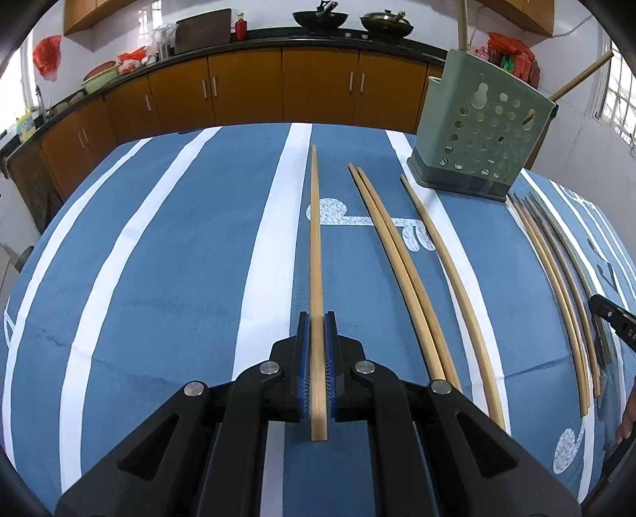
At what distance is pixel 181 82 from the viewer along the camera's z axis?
91.1 cm

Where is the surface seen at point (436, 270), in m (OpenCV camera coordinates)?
(0.085, 0.009, 0.161)

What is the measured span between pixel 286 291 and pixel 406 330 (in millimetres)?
75

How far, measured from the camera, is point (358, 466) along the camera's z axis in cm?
8.4

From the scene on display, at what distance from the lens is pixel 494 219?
0.206m

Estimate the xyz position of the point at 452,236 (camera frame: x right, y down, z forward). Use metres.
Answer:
(0.113, -0.018, 0.184)

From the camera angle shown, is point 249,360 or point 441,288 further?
point 441,288

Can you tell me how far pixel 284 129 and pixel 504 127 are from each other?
0.267 meters

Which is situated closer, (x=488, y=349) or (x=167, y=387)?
(x=167, y=387)

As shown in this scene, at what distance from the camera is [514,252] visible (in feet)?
0.586

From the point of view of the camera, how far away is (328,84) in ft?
3.400

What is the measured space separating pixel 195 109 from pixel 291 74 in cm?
56.6

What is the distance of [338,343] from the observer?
8.9 centimetres

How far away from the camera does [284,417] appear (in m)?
0.062

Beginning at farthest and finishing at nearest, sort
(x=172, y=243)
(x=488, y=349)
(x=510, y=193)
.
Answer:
(x=510, y=193) → (x=172, y=243) → (x=488, y=349)

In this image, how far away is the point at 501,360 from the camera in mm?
116

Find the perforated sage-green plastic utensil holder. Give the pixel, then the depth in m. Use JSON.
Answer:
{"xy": [480, 131], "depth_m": 0.170}

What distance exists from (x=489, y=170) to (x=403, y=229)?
5.46 inches
